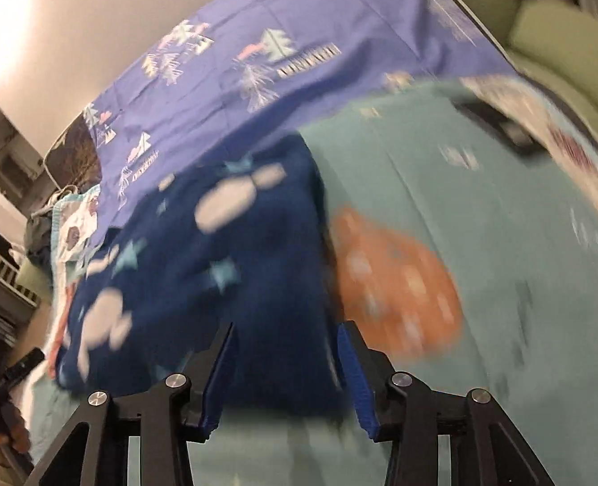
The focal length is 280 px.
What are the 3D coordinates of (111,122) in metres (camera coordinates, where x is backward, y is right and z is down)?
(-0.912, -0.806, -0.538)

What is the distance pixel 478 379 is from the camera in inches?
4.43

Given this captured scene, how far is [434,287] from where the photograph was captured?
156 millimetres

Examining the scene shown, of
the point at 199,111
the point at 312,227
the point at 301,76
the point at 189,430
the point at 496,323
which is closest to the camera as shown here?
the point at 189,430

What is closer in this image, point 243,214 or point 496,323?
point 496,323

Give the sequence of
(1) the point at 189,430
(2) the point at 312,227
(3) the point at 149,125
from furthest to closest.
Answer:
(3) the point at 149,125 → (2) the point at 312,227 → (1) the point at 189,430

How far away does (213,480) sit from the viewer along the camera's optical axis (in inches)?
5.01

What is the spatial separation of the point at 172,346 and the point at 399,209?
20.4 centimetres

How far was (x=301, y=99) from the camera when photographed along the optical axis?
0.550 metres

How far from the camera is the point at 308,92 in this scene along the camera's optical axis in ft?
1.788

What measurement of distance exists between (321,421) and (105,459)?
0.116 m

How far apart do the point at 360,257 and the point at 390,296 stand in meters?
0.038

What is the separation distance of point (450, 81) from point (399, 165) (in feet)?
0.857

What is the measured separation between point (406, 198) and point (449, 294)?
10.1 cm

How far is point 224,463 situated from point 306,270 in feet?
0.474

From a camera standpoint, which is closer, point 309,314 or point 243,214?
point 309,314

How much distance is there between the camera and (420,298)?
0.152 meters

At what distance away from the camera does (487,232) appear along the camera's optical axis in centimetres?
17.5

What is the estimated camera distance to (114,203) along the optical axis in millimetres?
833

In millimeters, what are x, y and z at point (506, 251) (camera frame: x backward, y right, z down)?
(-159, 152, 4)

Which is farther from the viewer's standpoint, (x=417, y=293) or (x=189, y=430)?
(x=417, y=293)

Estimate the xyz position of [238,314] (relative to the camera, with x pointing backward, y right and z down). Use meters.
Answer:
(-0.166, -0.038, 0.045)

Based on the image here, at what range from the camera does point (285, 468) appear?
0.117 m
